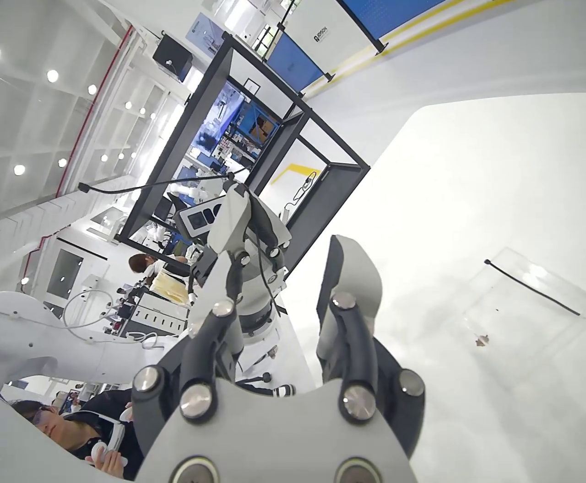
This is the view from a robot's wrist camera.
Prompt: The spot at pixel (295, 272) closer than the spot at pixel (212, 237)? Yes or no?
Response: no

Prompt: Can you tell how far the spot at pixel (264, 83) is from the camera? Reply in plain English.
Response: 12.3 feet from the camera.

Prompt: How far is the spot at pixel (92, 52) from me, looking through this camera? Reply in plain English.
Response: The camera is 9.5 feet from the spot at pixel (92, 52).

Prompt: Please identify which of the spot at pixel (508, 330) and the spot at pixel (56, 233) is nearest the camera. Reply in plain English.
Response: The spot at pixel (508, 330) is nearer.

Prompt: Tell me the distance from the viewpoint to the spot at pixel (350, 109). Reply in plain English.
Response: It's 8.0 feet away.

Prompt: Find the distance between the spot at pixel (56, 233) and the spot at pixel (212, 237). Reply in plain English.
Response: ~18.1 feet

